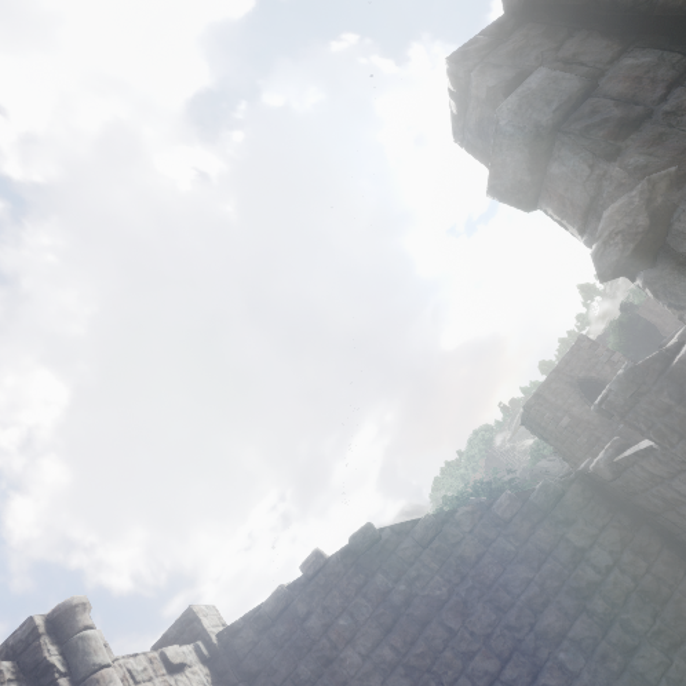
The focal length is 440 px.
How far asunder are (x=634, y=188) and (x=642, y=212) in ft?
0.54

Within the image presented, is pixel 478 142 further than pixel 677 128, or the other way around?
pixel 478 142

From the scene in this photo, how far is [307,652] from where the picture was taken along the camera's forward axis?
9836 millimetres

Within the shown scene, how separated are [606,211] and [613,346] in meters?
86.2

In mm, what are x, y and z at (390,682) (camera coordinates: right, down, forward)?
(895, 6904, 9319)

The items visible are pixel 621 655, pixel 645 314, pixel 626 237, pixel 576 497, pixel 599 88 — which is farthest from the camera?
pixel 645 314

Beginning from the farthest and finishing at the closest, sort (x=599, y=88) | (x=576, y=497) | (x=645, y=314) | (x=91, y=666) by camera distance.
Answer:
1. (x=645, y=314)
2. (x=576, y=497)
3. (x=91, y=666)
4. (x=599, y=88)

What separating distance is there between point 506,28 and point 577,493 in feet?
31.9

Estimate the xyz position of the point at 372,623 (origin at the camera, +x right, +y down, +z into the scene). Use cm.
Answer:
(57, 609, 989)

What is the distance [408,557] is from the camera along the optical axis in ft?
34.2

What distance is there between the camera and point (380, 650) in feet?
31.5

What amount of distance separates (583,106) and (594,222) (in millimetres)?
850

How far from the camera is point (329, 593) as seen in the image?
10.3m

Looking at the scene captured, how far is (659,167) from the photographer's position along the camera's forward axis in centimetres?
292

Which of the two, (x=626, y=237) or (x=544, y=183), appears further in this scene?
(x=544, y=183)

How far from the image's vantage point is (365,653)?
963 centimetres

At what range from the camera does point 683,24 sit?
136 inches

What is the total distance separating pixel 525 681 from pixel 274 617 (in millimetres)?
5221

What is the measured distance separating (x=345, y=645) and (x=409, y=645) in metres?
1.38

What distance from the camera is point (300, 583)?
10536 millimetres

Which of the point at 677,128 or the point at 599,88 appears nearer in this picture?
the point at 677,128

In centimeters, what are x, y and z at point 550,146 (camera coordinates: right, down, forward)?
(152, -147, 338)

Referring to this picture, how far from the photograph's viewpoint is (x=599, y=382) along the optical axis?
28.4 m
